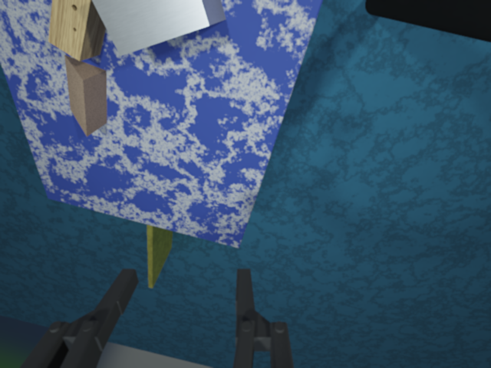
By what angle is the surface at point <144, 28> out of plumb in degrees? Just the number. 90
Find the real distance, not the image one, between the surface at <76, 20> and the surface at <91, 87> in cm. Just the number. 9.3
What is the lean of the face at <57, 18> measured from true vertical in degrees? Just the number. 90
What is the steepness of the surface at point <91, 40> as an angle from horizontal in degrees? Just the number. 90
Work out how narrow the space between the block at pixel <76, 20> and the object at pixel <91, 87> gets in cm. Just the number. 2.2
